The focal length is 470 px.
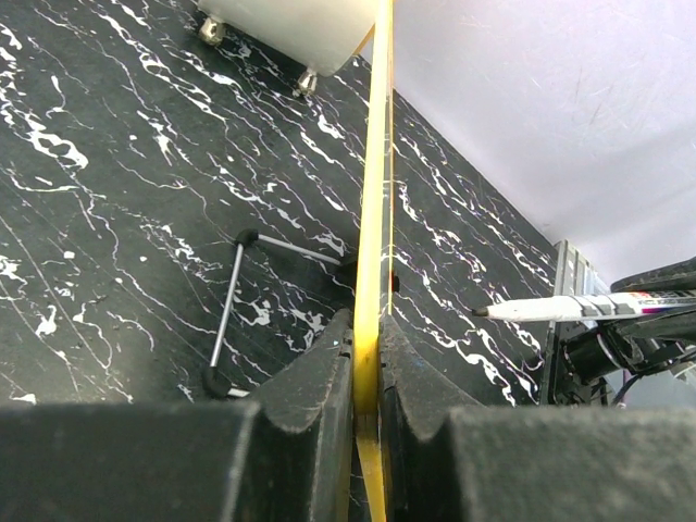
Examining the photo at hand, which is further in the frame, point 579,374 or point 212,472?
point 579,374

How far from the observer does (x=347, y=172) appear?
580mm

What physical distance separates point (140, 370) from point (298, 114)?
1.232 ft

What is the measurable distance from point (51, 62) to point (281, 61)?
0.287 m

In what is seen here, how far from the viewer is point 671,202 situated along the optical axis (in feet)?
2.428

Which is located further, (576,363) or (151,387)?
(576,363)

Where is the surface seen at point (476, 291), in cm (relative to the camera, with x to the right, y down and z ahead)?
(16.7, 4.0, 60.0)

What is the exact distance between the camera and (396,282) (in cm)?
51.4

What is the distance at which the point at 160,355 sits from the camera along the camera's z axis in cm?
33.2

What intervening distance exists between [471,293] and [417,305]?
0.110m

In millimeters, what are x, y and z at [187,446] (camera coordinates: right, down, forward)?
(-11, 12, 32)

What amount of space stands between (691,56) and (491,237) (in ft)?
1.216

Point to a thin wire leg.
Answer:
(227, 310)

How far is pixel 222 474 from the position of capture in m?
0.031

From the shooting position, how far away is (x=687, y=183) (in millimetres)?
714

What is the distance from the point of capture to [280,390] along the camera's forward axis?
84mm

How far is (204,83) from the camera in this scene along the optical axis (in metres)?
0.516

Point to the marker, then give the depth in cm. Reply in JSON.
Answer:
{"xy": [561, 309], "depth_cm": 17.1}

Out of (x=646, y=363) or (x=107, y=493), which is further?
(x=646, y=363)
